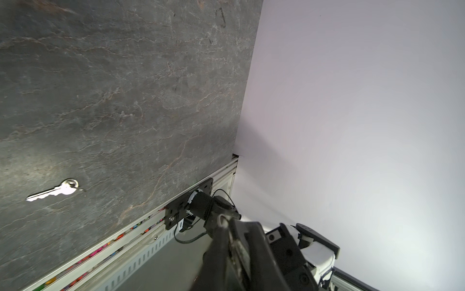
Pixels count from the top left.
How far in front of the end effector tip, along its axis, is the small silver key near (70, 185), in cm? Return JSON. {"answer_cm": 10.7}
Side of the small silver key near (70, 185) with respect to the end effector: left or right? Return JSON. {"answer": "left"}
